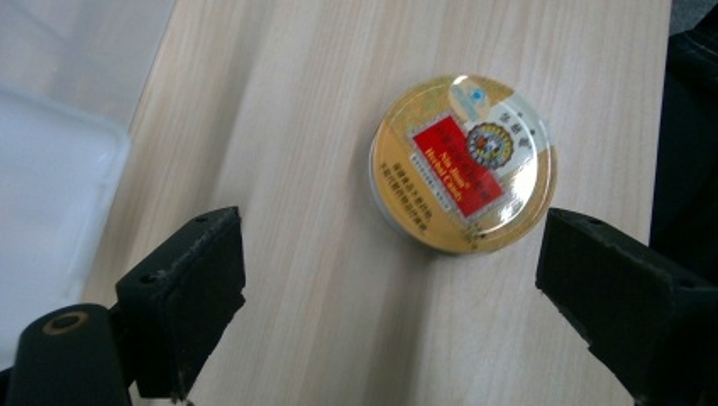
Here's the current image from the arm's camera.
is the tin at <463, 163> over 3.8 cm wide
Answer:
Yes.
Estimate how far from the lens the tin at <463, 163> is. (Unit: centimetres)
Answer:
13.9
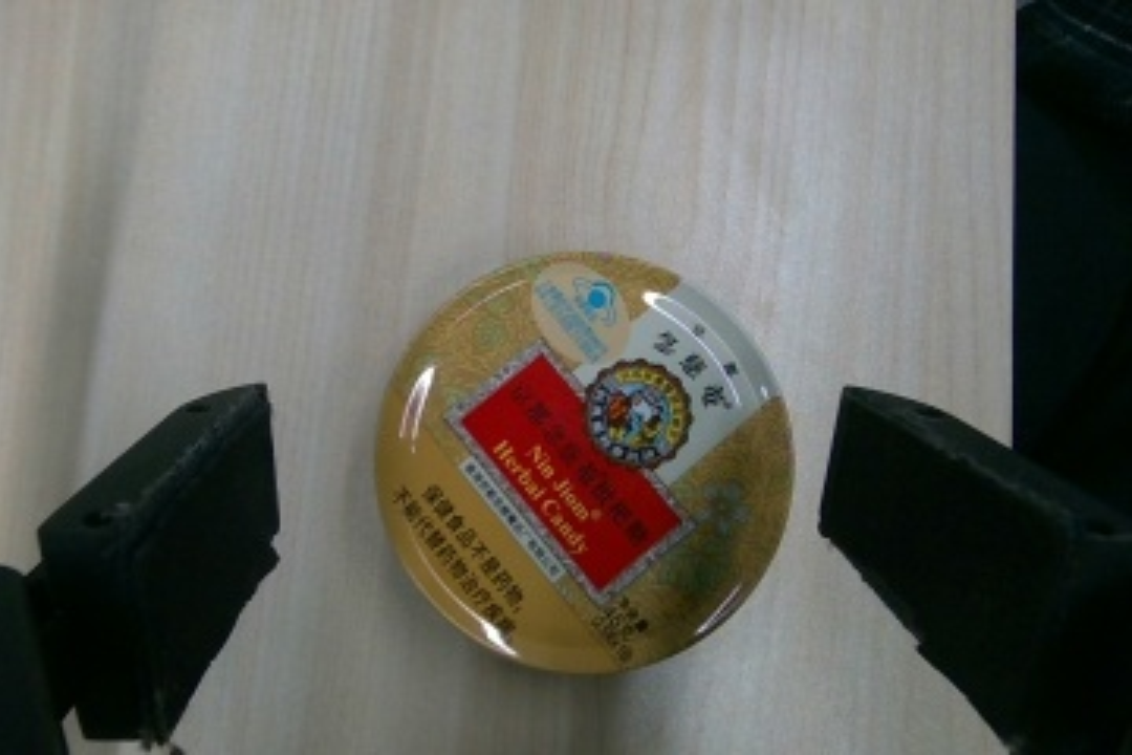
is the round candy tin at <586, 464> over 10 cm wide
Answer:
No.
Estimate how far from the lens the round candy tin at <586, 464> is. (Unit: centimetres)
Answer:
11.4
